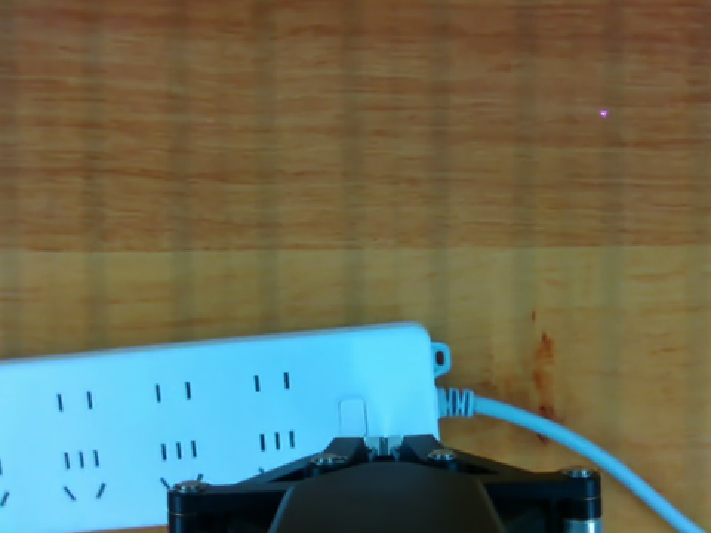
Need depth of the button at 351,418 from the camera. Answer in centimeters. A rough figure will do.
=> 29 centimeters
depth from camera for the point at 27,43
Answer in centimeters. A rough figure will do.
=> 32 centimeters
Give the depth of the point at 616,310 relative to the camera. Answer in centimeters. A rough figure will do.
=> 31 centimeters
